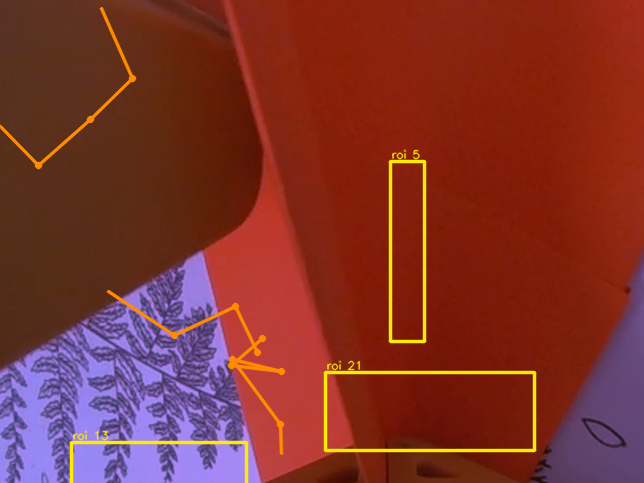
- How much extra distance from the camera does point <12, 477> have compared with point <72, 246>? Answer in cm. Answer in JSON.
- {"answer_cm": 11.3}
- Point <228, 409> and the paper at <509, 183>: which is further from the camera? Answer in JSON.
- {"answer": "point <228, 409>"}
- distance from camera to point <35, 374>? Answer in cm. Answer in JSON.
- {"answer_cm": 15.2}
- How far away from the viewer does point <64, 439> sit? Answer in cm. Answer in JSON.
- {"answer_cm": 14.6}
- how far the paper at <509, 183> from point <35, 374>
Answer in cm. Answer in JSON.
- {"answer_cm": 12.1}
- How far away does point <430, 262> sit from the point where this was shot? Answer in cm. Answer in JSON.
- {"answer_cm": 9.1}
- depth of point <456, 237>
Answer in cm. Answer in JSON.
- {"answer_cm": 8.9}
